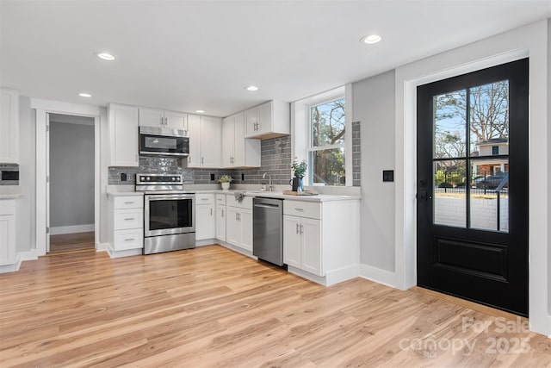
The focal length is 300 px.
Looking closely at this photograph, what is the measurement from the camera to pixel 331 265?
3.20 meters

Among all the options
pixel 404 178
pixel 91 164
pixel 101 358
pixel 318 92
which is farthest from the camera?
pixel 91 164

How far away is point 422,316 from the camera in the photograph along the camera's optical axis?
7.91 ft

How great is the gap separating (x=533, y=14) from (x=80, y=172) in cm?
737

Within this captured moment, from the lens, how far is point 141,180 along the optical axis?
4.88 metres

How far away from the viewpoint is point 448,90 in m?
2.80

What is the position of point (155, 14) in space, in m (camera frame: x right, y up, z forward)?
(-0.82, 1.16, 2.07)

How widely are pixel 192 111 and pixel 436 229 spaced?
400 cm

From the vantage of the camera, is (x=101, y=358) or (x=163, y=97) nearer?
(x=101, y=358)

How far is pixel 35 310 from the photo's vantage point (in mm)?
2531

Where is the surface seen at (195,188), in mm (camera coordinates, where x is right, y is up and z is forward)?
(-1465, -79, 5551)

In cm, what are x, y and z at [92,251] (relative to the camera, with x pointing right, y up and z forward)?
(-286, -105, 472)

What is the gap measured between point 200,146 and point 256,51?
2.93 metres

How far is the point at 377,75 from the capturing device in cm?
326

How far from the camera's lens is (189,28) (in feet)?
7.45

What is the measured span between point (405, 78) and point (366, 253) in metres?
1.89

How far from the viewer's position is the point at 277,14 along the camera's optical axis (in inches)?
81.5

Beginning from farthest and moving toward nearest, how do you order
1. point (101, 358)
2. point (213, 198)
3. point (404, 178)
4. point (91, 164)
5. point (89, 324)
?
1. point (91, 164)
2. point (213, 198)
3. point (404, 178)
4. point (89, 324)
5. point (101, 358)

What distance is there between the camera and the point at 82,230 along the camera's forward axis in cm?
644

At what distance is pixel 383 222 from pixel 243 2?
2.45m

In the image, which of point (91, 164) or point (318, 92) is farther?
point (91, 164)

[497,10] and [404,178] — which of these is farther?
[404,178]

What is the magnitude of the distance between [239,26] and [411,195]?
2249 millimetres
